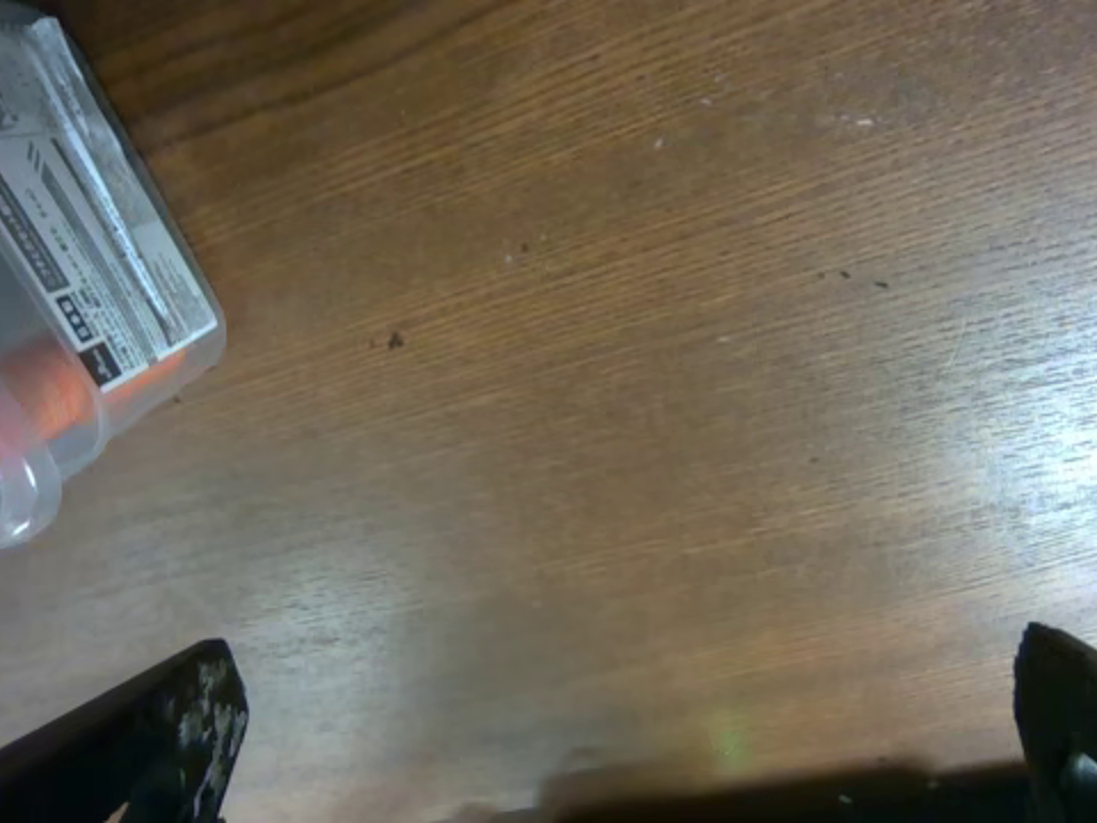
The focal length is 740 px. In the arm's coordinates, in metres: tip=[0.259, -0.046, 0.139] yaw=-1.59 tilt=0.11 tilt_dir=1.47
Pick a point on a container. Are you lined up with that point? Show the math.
Container: pixel (44, 300)
Spot straight below the gripper: (655, 328)
Error right in the image ≈ -0.146 m
Error up in the image ≈ 0.021 m
Image right, in the arm's axes = (cos(yaw), sin(yaw)) = (cos(-1.59), sin(-1.59)) = (-0.019, -1.000)
Image up, in the arm's axes = (-sin(yaw), cos(yaw)) = (1.000, -0.019)
Move = error right · image right + error up · image up = -0.146 · (-0.019, -1.000) + 0.021 · (1.000, -0.019) = (0.024, 0.146) m
Target = tip + move = (0.259, -0.046) + (0.024, 0.146) = (0.283, 0.100) m
Length of the move = √(0.024² + 0.146²) = 0.148 m
Lined up (within 0.02 m)? 0.148 ≥ 0.02, so no
